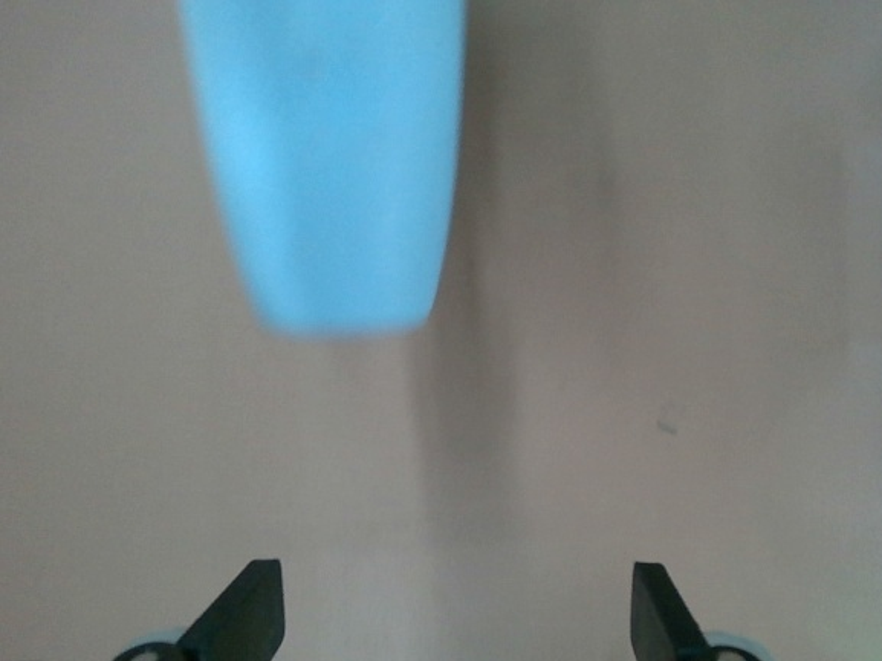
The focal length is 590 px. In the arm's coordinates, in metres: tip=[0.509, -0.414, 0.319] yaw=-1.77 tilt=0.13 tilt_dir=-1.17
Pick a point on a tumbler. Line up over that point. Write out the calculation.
Tumbler: at (330, 161)
Going straight down, the gripper lands at: (441, 444)
Offset right in the picture ≈ -0.039 m
Offset up in the picture ≈ 0.136 m
Picture right, in the arm's axes = (cos(yaw), sin(yaw)) = (cos(-1.77), sin(-1.77)) = (-0.198, -0.980)
Picture up, in the arm's axes = (-sin(yaw), cos(yaw)) = (0.980, -0.198)
Move = offset right × picture right + offset up × picture up = -0.039 × (-0.198, -0.980) + 0.136 × (0.980, -0.198) = (0.141, 0.011) m
New position = tip + move = (0.509, -0.414) + (0.141, 0.011) = (0.650, -0.403) m
Length of the move = √(0.141² + 0.011²) = 0.141 m
Already lined up (within 0.02 m)? 0.141 ≥ 0.02, so no
